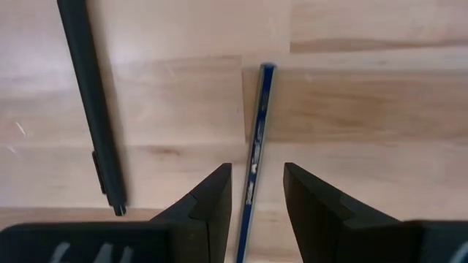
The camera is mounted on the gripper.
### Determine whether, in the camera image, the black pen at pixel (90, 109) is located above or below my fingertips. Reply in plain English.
In the camera image, the black pen at pixel (90, 109) is above the fingertips.

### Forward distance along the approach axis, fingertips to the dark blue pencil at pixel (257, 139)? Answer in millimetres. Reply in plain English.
Moving straight along its axis, the tool tip reaches the level of the dark blue pencil at pixel (257, 139) after 17 millimetres.

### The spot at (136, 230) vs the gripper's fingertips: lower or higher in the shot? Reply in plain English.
In the shot, the spot at (136, 230) appears lower than the gripper's fingertips.

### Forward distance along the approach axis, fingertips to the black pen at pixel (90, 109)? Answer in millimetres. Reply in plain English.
Moving straight along its axis, the tool tip reaches the level of the black pen at pixel (90, 109) after 18 millimetres.

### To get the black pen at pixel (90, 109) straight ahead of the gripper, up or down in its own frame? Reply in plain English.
To aim directly at the black pen at pixel (90, 109), the end effector must shift, in its own frame, up.

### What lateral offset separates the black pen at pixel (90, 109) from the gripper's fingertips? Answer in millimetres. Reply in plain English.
The sideways correction needed to align the end effector with the black pen at pixel (90, 109) is 84 millimetres to the left.

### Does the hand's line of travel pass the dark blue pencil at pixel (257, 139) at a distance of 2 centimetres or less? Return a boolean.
true

